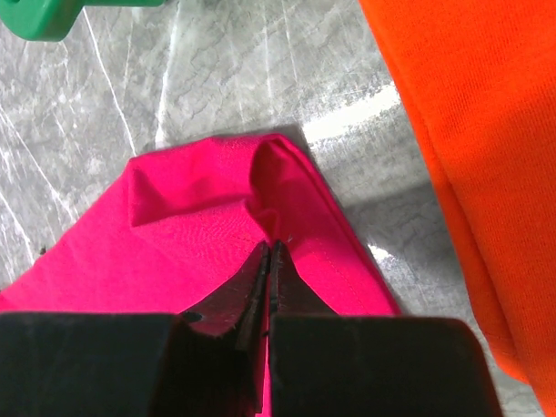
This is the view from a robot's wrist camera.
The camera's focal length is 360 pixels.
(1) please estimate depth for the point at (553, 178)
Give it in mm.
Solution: 82
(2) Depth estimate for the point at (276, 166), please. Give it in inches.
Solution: 5.9
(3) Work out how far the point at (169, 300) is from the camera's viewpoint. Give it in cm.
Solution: 24.5
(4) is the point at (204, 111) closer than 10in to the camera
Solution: Yes.
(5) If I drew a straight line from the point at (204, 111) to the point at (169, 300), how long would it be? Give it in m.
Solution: 0.137
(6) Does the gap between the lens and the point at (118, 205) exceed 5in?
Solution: Yes.
